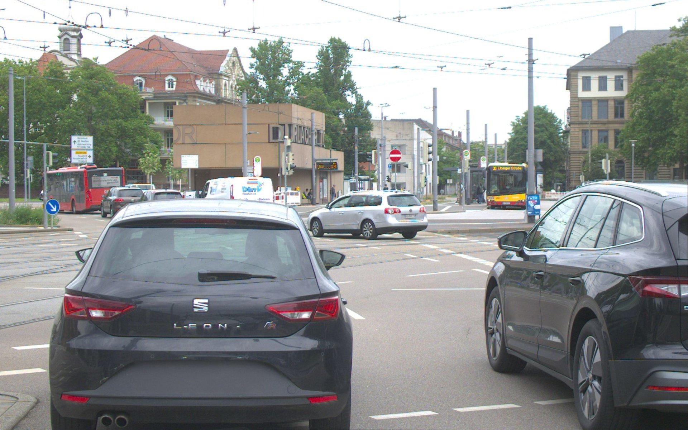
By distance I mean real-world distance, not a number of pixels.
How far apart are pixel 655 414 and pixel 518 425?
1.56 meters

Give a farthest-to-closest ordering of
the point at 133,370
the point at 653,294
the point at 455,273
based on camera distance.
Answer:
the point at 455,273, the point at 653,294, the point at 133,370

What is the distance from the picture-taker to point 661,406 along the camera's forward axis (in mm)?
6525

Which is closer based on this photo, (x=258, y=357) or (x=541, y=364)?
(x=258, y=357)

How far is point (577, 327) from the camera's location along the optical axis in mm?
8065

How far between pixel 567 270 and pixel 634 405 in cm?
162

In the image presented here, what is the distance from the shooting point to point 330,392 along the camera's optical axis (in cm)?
637

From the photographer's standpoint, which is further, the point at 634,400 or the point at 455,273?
the point at 455,273

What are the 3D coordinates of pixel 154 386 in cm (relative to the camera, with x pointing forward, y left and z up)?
(623, 95, -89)

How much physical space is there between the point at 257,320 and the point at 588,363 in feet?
8.43

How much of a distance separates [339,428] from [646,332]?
5.84 ft

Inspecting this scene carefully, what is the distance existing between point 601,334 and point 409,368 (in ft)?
10.9

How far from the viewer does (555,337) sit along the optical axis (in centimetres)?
874

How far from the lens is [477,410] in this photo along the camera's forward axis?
8666 mm

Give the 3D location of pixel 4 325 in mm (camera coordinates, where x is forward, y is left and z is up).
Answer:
(14146, 3882, -1313)

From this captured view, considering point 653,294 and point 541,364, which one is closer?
point 653,294

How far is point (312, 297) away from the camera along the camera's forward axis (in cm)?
642

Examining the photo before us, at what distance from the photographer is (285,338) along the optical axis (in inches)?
249

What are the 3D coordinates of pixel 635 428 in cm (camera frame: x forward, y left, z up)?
(696, -166, -123)

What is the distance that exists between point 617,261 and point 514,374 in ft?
8.04

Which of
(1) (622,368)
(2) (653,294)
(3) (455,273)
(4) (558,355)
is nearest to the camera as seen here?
(2) (653,294)

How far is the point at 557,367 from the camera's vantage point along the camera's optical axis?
333 inches

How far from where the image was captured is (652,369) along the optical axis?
262 inches
